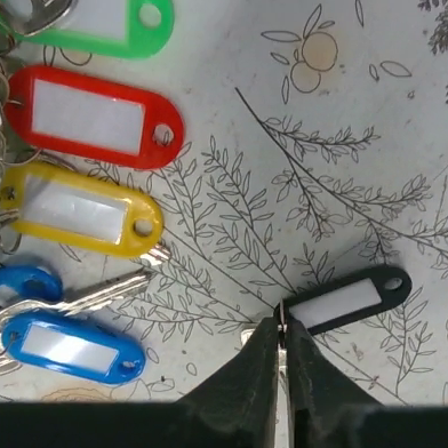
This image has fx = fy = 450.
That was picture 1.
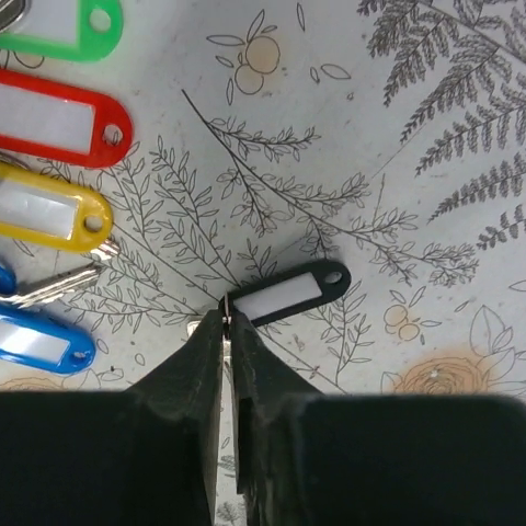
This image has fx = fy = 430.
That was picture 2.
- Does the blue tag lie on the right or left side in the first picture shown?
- left
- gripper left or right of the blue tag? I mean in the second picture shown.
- right
